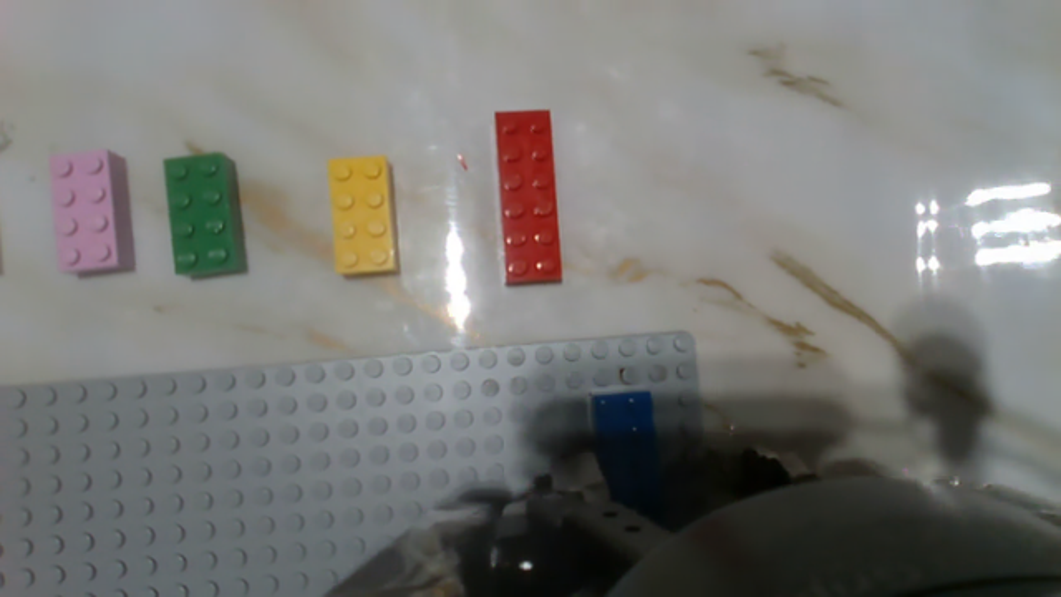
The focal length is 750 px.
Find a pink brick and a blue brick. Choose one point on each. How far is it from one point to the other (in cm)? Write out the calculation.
Pink brick: at (88, 211), depth ≈ 20.4 cm
Blue brick: at (625, 427), depth ≈ 20.7 cm
Gap across the image ≈ 15.7 cm
Depth gap = 20.7 - 20.4 = 0.3 cm
Straight-line distance = √(gap across the image² + depth gap²) = √(15.7² + 0.3²) = 15.7 cm
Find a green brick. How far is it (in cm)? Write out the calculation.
Location: (204, 211)
Opposite edges: (198, 154), (211, 276)
Size in the image = √((211 - 198)² + (276 - 154)²) = 123 px
True size ≈ 3.4 cm
Distance from the camera = focal length × true size / size in the image = 750 × 3.4 / 123 = 20.7 cm
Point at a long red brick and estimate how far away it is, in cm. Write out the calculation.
Location: (523, 174)
Opposite edges: (522, 111), (534, 282)
Size in the image = √((534 - 522)² + (282 - 111)²) = 171 px
True size ≈ 4.9 cm
Distance from the camera = focal length × true size / size in the image = 750 × 4.9 / 171 = 21.5 cm
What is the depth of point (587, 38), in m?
0.22
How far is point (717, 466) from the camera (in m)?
0.22
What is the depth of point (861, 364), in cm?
22.3
